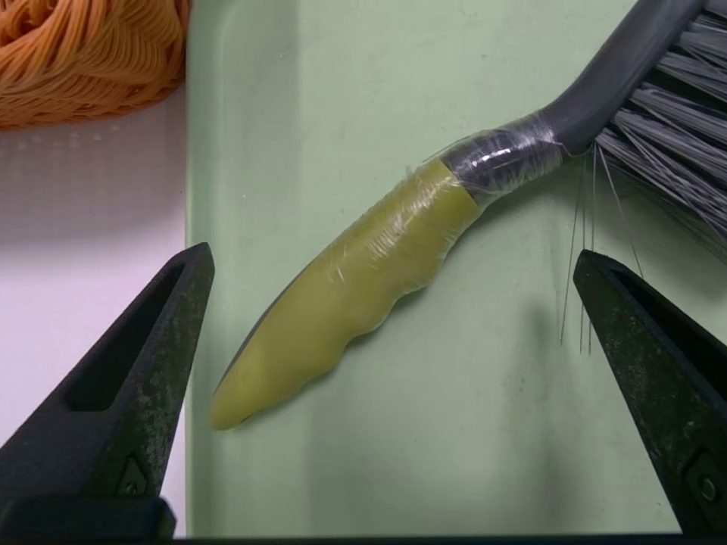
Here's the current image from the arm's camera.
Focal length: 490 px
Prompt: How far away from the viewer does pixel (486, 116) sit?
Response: Approximately 17 centimetres

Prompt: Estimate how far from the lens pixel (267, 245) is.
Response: Approximately 19 centimetres

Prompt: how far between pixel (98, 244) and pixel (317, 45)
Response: Approximately 13 centimetres

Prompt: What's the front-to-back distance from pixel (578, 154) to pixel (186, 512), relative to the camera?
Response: Approximately 5 centimetres

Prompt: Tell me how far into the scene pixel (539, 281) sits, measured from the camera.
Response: Approximately 16 centimetres

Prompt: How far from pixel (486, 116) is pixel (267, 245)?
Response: Approximately 9 centimetres

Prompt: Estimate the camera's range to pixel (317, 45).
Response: Approximately 19 centimetres

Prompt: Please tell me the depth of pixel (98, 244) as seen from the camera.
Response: Approximately 22 centimetres

